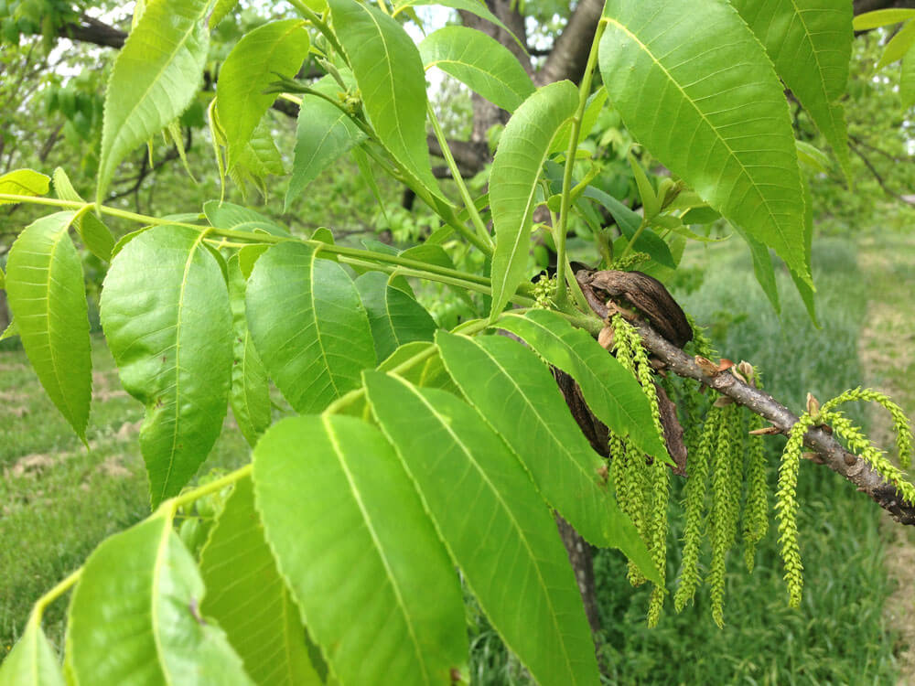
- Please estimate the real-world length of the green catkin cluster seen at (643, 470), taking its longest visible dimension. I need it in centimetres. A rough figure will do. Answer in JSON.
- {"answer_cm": 10}
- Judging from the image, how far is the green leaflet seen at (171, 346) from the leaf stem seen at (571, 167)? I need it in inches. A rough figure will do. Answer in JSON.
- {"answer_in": 5}
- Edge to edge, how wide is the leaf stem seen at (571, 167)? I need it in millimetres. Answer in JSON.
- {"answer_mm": 3}
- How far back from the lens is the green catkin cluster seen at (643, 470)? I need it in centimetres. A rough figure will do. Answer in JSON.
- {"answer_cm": 27}
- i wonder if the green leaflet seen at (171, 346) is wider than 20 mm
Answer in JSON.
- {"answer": true}
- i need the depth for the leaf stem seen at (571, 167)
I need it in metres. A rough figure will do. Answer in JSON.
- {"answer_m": 0.26}
